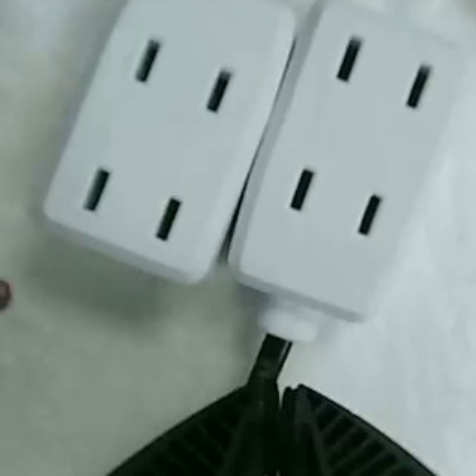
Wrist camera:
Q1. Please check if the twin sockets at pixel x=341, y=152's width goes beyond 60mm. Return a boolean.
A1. false

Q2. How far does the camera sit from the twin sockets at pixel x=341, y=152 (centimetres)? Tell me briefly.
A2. Along the camera's viewing axis, the twin sockets at pixel x=341, y=152 is 11.1cm out.

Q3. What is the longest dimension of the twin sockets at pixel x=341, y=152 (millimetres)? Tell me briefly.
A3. At full length, the twin sockets at pixel x=341, y=152 measures close to 47mm.

